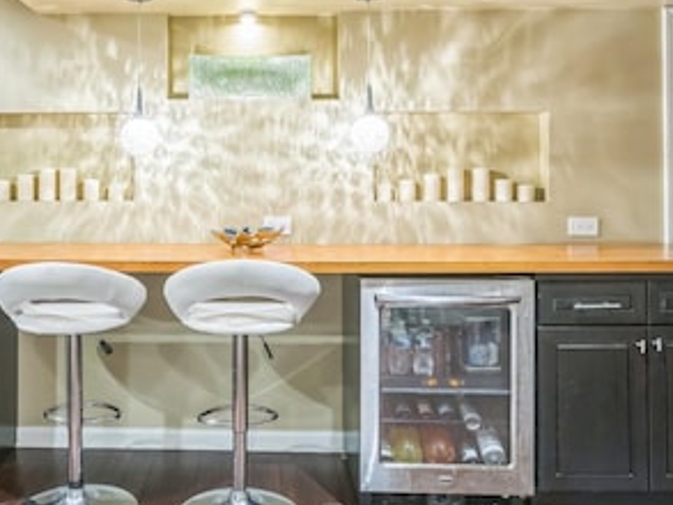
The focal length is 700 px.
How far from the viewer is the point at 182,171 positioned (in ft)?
10.6

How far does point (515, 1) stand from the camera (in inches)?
125

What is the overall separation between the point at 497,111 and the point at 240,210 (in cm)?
131

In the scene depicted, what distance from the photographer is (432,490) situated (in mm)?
2758

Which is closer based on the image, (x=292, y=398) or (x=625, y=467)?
(x=625, y=467)

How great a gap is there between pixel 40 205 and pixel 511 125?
2320mm

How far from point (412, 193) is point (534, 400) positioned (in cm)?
108

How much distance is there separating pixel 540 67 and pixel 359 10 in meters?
0.89

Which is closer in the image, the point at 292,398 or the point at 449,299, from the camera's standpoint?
the point at 449,299

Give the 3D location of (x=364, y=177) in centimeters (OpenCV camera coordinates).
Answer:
(11, -36, 335)

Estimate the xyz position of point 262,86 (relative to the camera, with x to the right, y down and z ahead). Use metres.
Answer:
(-0.35, -0.79, 3.23)

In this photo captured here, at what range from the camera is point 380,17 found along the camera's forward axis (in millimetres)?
3264

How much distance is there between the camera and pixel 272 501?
8.98 ft

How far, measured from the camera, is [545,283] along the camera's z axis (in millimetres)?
2742

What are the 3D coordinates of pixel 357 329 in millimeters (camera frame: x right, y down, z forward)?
(62, 288, 2795)

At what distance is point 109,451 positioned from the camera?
10.6 feet

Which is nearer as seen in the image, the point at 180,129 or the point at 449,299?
the point at 449,299

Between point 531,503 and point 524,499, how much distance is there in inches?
1.0

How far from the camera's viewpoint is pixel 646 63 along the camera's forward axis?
11.3 ft

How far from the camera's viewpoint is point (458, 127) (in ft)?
11.5

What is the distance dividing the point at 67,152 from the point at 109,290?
128cm
